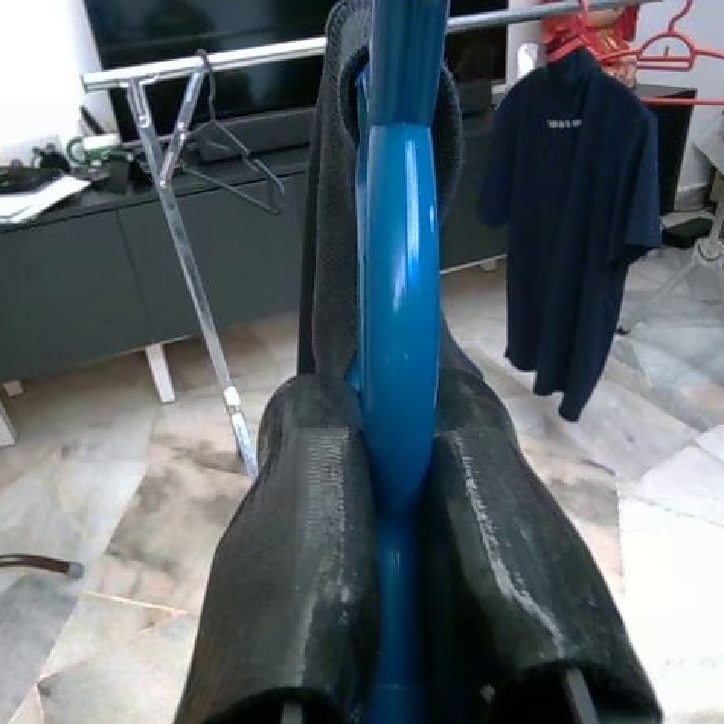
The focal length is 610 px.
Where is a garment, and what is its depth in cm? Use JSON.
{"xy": [570, 182], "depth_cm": 101.9}
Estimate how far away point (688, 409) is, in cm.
132.4
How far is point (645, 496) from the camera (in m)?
1.13
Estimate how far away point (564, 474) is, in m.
1.19
